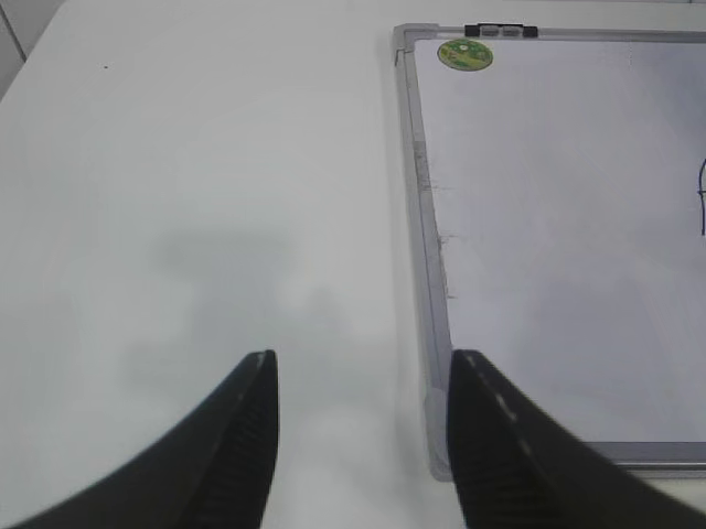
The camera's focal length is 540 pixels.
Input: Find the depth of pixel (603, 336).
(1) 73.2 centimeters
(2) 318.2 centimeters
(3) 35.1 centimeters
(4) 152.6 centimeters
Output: 3
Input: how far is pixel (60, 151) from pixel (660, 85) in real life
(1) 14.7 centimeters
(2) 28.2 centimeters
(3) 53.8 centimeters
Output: 3
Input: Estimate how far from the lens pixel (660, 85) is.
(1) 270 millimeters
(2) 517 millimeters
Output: 2
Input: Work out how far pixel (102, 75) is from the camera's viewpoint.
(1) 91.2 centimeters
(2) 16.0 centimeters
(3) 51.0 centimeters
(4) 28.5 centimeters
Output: 3
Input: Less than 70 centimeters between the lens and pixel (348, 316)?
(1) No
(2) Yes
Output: 2
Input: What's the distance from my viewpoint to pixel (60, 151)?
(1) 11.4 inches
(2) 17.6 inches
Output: 2
